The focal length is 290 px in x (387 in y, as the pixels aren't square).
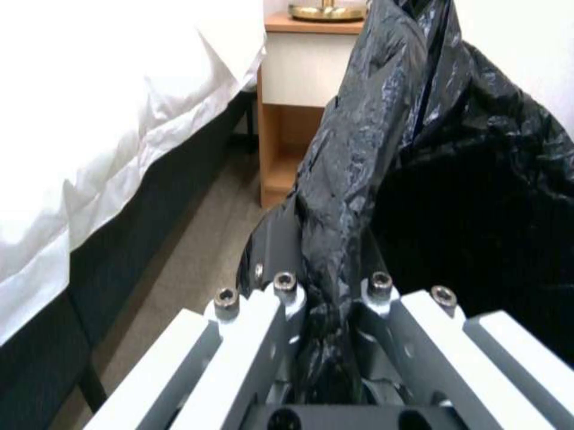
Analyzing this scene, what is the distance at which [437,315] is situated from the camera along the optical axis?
8.0cm

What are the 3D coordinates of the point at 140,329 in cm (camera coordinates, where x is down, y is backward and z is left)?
(21.1, -69.3, 34.8)

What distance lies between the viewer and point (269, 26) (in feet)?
2.584

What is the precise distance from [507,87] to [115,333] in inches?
30.93

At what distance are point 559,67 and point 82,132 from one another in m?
1.449

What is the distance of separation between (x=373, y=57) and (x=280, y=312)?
0.091 m

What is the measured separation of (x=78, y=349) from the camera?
386 millimetres

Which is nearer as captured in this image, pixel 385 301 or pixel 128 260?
pixel 385 301

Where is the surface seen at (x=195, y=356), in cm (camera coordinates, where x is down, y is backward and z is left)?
(2.9, -7.8, 2.4)

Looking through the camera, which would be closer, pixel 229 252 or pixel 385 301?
pixel 385 301

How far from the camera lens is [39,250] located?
0.256 meters

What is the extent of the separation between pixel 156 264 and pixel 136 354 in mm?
240

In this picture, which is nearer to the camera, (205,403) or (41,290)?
(205,403)

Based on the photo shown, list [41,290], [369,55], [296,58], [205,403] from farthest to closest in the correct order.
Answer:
[296,58] → [41,290] → [369,55] → [205,403]

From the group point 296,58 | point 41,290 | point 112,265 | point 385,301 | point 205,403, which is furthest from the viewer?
point 296,58

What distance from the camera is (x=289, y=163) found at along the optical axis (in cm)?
111.7

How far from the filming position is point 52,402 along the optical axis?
0.352 metres

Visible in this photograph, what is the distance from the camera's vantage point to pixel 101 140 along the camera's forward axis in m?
0.320

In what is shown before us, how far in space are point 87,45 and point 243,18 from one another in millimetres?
320

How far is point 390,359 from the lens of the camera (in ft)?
0.301

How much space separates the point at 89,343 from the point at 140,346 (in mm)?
273

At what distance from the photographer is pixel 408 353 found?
83 millimetres

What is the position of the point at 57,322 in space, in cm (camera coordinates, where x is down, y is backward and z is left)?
(10.0, -34.5, 27.3)
